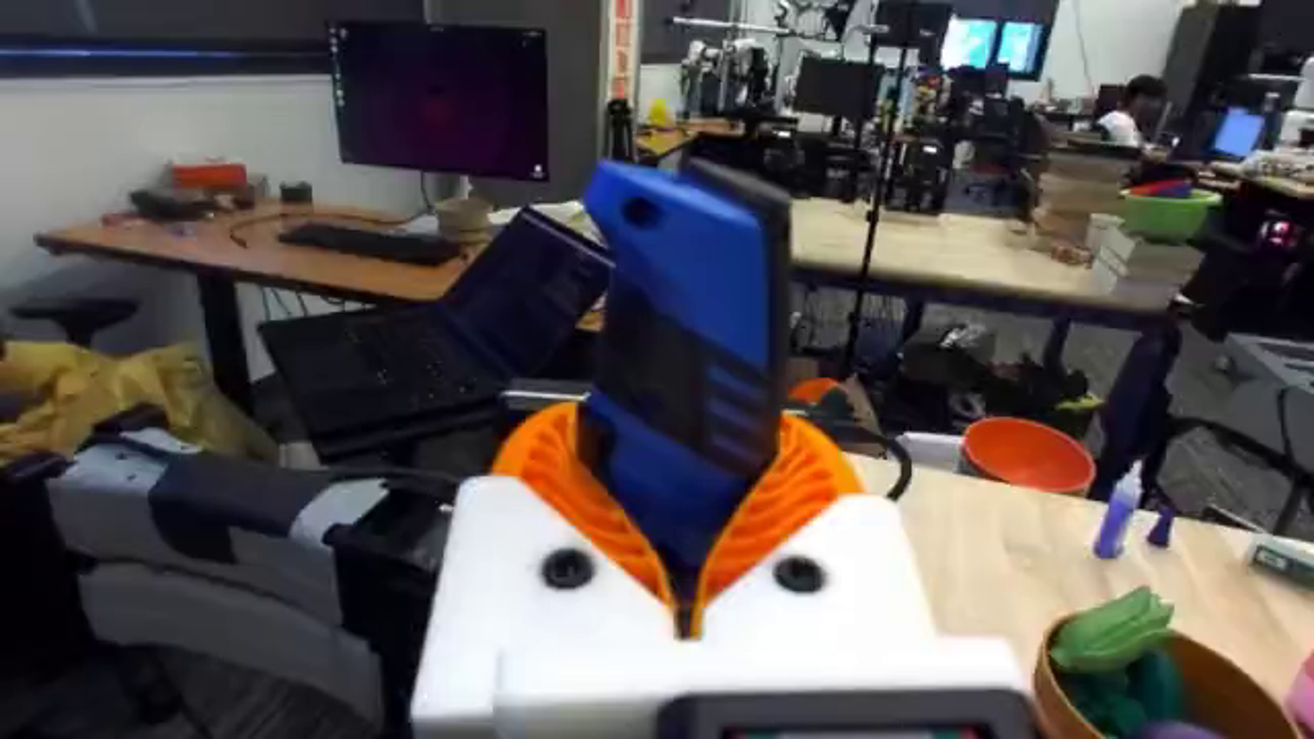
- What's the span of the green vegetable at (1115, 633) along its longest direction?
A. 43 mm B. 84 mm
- B
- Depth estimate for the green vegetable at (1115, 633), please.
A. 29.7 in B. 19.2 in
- B
